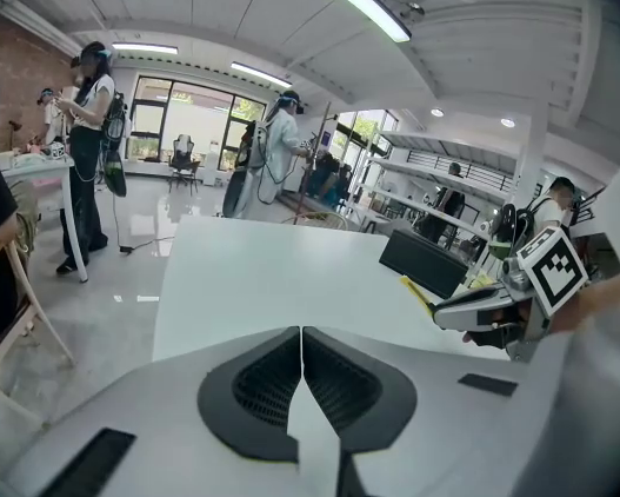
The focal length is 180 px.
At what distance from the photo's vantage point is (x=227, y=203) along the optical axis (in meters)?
1.42

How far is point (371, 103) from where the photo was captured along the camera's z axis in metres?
2.84

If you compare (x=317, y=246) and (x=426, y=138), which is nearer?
(x=317, y=246)

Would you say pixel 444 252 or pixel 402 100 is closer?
pixel 444 252

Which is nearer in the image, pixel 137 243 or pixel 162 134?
pixel 137 243

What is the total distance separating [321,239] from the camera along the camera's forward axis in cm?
49.6

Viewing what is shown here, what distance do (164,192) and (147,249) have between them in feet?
6.93

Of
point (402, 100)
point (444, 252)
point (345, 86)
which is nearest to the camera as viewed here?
point (444, 252)

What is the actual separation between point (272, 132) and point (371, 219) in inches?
61.16

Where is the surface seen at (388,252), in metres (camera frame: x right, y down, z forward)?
(0.204, 0.012, 0.440)

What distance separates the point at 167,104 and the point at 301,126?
142.27 inches

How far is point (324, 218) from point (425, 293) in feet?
12.57

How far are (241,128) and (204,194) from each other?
7.500 feet

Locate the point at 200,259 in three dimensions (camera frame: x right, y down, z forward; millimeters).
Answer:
(-171, 19, 250)

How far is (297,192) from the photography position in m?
5.37

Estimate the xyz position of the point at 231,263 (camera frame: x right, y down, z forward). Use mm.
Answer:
(-127, 25, 271)

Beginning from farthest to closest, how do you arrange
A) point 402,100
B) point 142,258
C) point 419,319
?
point 402,100, point 142,258, point 419,319

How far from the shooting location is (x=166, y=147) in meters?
3.23

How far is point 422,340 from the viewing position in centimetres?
23.0

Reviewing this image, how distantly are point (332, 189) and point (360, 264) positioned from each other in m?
4.77

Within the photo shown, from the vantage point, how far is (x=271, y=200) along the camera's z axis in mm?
1532

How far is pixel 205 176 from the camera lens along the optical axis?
3.83m

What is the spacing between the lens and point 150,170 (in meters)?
3.13
